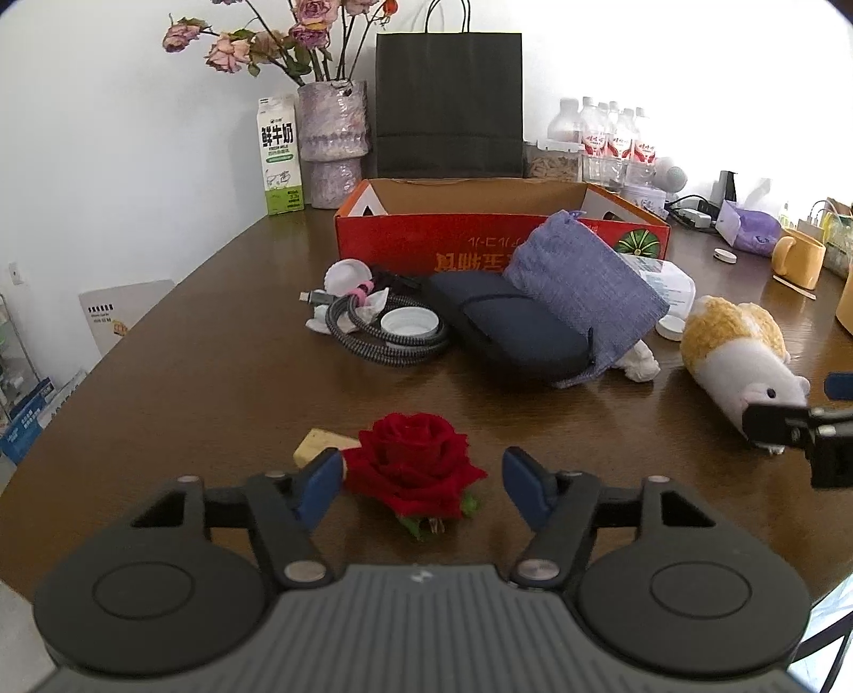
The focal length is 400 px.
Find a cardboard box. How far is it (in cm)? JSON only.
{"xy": [407, 227], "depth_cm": 33.4}
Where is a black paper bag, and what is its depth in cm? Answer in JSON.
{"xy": [448, 92], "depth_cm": 57.1}
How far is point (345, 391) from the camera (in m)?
0.249
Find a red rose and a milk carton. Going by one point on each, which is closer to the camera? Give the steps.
Red rose: at (413, 462), depth ≈ 15.9 cm
Milk carton: at (276, 114), depth ≈ 59.5 cm
Comparison: 15.9 < 59.5
Closer: red rose
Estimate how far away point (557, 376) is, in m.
0.224
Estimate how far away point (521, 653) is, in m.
0.040
